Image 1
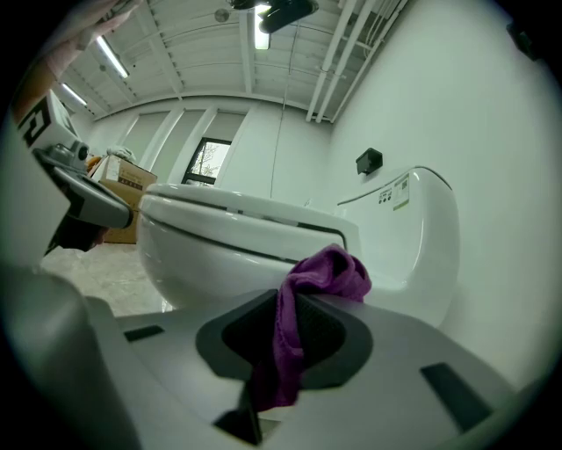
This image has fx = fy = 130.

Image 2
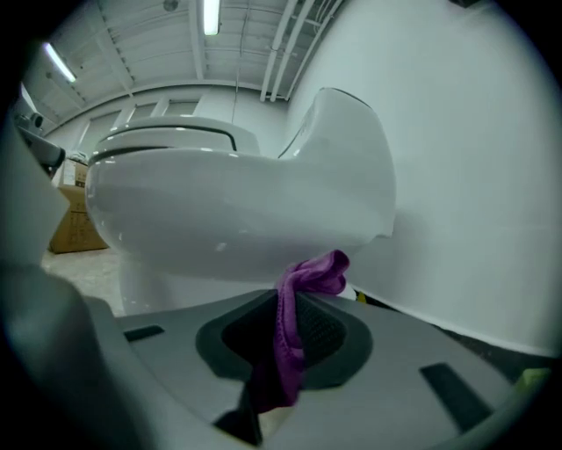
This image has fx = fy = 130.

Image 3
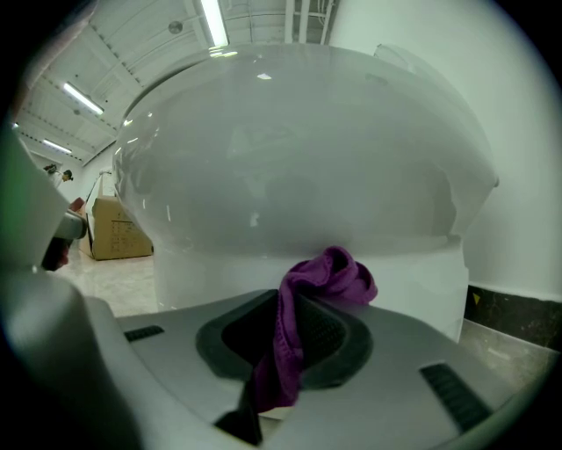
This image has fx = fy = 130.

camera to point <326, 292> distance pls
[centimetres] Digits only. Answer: 9.8
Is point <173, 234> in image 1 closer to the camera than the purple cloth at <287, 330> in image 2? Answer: no
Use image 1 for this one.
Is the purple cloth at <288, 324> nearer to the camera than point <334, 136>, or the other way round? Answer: purple cloth at <288, 324>
